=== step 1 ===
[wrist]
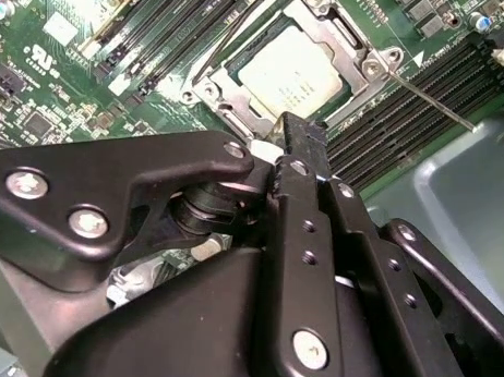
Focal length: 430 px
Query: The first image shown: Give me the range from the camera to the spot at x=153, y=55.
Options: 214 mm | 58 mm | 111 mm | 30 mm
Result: 214 mm
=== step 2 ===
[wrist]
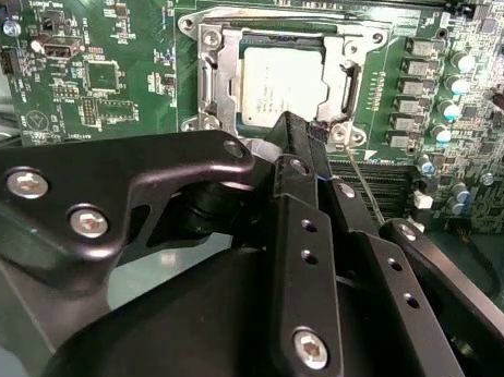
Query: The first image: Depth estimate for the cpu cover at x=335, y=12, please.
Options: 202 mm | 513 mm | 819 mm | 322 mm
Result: 202 mm
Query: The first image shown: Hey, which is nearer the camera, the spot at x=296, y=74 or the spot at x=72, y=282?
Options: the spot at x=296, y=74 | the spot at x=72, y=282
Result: the spot at x=72, y=282
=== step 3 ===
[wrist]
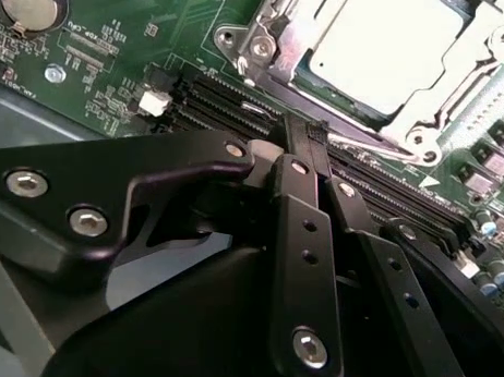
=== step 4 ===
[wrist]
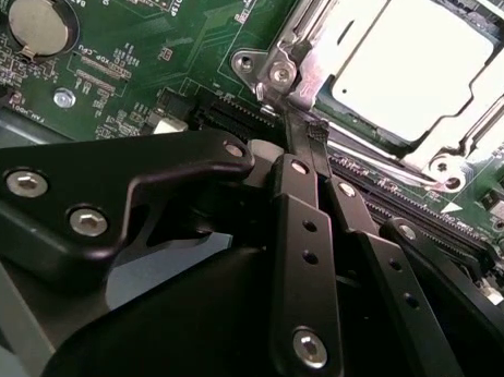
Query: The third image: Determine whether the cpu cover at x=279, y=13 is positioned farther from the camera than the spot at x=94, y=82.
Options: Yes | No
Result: No
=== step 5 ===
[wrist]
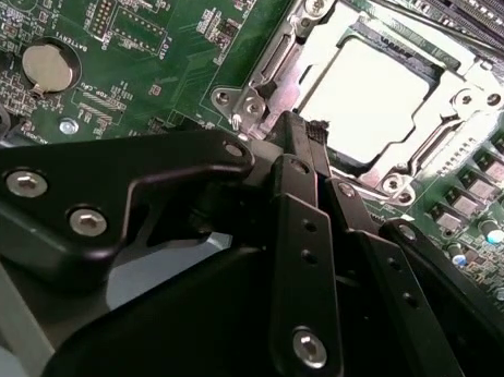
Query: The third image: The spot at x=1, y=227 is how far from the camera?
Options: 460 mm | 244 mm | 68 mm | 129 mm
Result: 68 mm
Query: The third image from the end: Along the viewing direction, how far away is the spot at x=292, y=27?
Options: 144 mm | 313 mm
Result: 144 mm
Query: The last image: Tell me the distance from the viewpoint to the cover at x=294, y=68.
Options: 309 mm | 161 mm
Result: 161 mm
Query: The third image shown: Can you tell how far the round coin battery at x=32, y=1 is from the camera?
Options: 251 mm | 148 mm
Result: 148 mm
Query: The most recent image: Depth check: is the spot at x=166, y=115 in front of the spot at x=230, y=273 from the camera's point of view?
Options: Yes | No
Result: No
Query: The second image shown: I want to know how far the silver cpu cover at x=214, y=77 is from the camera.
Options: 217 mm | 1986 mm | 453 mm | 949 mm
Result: 217 mm
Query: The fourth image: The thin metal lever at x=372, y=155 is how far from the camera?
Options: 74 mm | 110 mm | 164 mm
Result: 164 mm
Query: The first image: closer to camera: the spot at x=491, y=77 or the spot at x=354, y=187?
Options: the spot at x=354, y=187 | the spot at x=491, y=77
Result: the spot at x=491, y=77
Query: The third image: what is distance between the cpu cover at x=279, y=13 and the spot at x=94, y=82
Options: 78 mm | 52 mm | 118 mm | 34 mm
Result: 78 mm
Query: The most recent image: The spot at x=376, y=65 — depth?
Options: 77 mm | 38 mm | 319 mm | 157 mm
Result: 157 mm
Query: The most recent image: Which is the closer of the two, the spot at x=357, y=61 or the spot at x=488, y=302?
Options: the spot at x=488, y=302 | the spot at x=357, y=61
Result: the spot at x=488, y=302
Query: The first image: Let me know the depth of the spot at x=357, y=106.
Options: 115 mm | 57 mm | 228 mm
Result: 228 mm
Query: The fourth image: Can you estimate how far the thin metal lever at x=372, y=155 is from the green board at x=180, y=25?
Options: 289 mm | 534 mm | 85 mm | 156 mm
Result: 85 mm
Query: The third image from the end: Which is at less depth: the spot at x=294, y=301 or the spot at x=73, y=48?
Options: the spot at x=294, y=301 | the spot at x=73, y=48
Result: the spot at x=294, y=301
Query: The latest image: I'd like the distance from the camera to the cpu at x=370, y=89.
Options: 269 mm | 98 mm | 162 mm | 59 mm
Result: 162 mm
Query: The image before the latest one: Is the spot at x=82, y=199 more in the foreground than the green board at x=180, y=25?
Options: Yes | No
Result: Yes
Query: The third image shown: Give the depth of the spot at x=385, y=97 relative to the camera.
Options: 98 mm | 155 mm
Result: 155 mm
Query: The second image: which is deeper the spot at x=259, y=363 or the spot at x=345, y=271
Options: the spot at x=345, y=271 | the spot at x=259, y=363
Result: the spot at x=345, y=271
